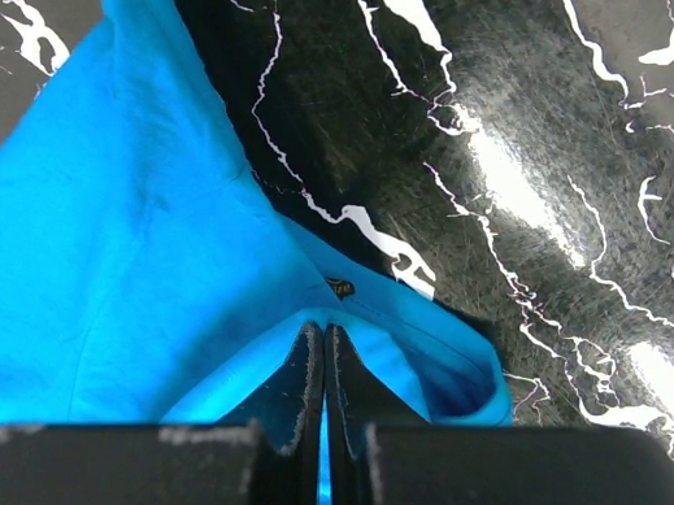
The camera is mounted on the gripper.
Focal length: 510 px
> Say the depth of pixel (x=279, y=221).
roughly 0.187 meters
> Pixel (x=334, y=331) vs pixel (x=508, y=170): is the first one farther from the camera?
no
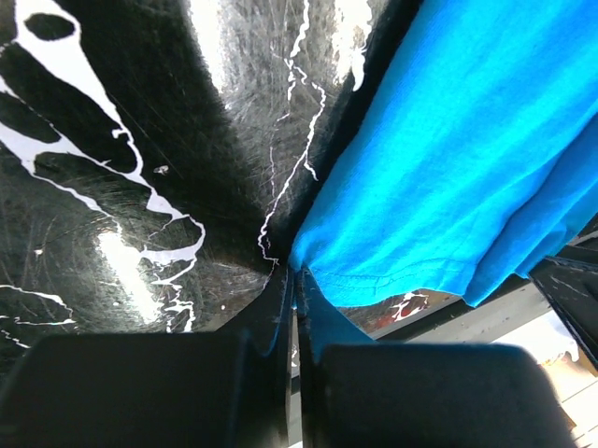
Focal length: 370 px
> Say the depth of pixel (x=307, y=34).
roughly 0.088 meters
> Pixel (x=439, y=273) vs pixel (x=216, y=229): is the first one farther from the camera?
yes
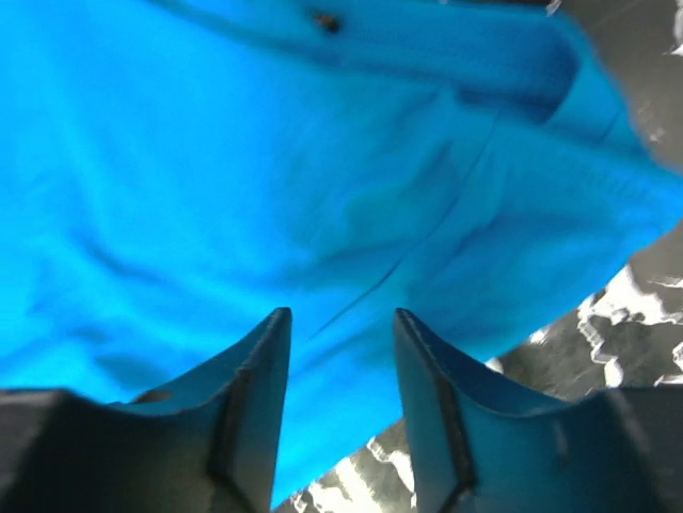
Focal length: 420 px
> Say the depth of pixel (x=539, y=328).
roughly 0.154 meters
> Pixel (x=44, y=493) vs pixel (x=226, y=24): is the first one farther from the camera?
no
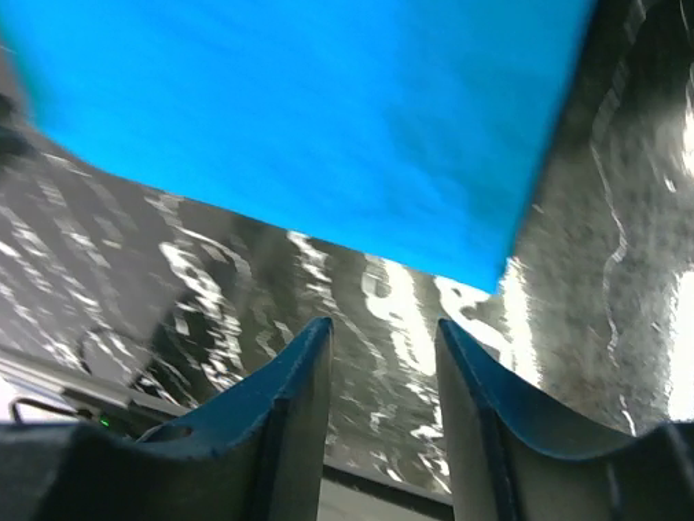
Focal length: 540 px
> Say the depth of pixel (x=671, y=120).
roughly 0.131 meters
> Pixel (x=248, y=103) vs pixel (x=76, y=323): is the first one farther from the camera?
no
